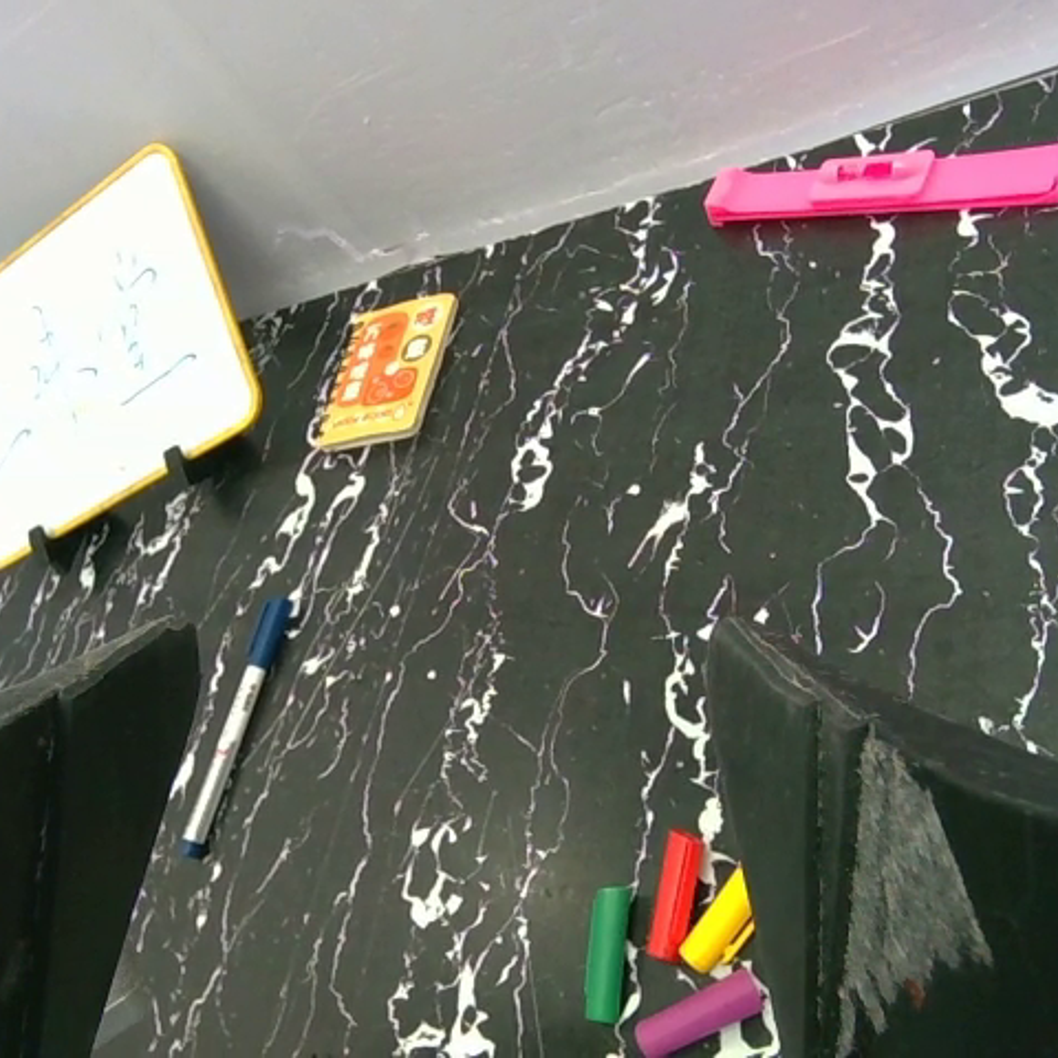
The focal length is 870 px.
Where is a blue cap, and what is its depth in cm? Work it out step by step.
Position in the image: (272, 622)
Edges: (257, 667), (281, 598)
Size in the image = sqrt((281 - 257)^2 + (667 - 598)^2) = 73 px
Actual size: about 4.0 cm
Distance from the camera = focal length * actual size / size in the image = 870 * 4.0 / 73 = 47.7 cm
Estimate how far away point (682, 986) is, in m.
0.278
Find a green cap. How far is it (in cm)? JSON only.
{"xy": [611, 902], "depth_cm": 29.4}
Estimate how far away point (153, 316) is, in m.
0.594
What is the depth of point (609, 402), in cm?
42.5
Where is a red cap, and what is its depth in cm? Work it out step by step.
Position in the image: (684, 849)
Edges: (663, 960), (687, 832)
Size in the image = sqrt((687 - 663)^2 + (960 - 832)^2) = 130 px
Actual size: about 4.1 cm
Distance from the camera = focal length * actual size / size in the image = 870 * 4.1 / 130 = 27.4 cm
